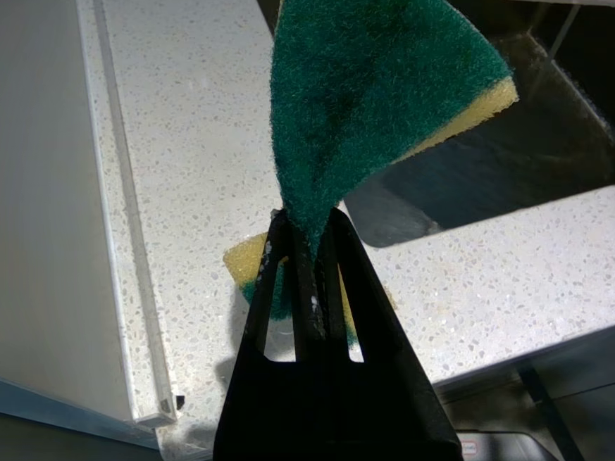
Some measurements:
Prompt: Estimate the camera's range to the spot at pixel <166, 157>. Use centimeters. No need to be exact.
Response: 39 cm

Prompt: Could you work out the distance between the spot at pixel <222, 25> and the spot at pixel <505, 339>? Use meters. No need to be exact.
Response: 0.39 m

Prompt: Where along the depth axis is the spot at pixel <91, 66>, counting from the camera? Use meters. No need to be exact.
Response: 0.37 m

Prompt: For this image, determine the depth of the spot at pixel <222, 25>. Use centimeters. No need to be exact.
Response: 47 cm

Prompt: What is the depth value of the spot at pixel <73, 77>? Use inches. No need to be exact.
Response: 13 in

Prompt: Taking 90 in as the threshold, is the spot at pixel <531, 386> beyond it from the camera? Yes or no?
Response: No

